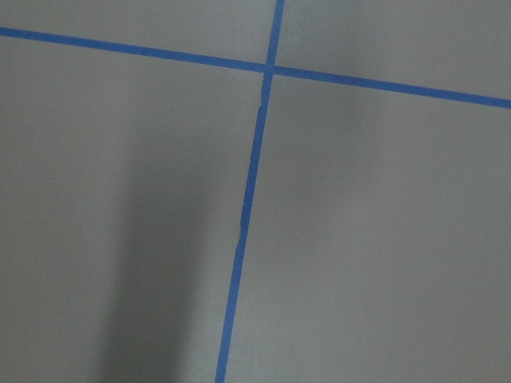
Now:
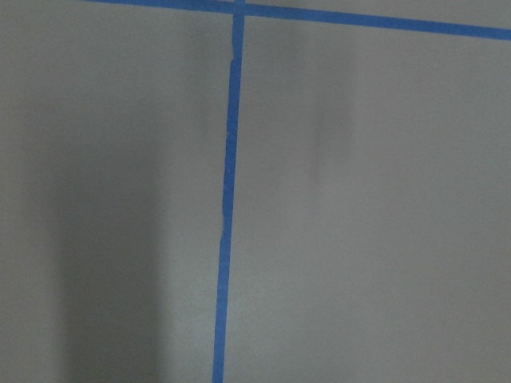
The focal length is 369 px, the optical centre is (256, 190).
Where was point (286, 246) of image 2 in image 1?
[290, 259]
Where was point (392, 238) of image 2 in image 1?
[384, 264]
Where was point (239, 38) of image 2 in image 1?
[267, 91]
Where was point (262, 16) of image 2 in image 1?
[286, 75]
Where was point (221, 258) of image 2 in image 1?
[235, 264]
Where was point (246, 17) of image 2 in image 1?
[274, 75]
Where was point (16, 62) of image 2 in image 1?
[99, 97]
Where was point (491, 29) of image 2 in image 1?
[476, 95]
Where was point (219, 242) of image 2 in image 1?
[234, 250]
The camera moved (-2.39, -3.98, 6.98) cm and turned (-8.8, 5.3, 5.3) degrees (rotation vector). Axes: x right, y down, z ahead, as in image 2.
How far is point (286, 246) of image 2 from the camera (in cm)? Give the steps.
Match in image 1: (290, 259)
Lens distortion: small
Corrected for the turn = (290, 259) rotated by (8.8, -5.3, -5.3) degrees = (259, 200)
Disparity in y = 200 − 246 = -46 px
Pixels from centre = 200 − 190 = 10 px
Depth = (focal length × move down − pixels from centre × move ahead) / disparity = (369 × (-3.98) − 10 × 6.98) / (-46) = (-1468.62 − 69.8) / (-46) = -1538.42 / (-46) = 33.4 cm
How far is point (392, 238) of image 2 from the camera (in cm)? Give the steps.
Match in image 1: (384, 264)
Lens distortion: small
Corrected for the turn = (384, 264) rotated by (8.8, -5.3, -5.3) degrees = (349, 195)
Disparity in x = 349 − 392 = -43 px
Pixels from centre = 349 − 256 = 93 px
Depth = (focal length × move right − pixels from centre × move ahead) / disparity = (369 × (-2.39) − 93 × 6.98) / (-43) = (-881.91 − 649.14) / (-43) = -1531.05 / (-43) = 35.6 cm
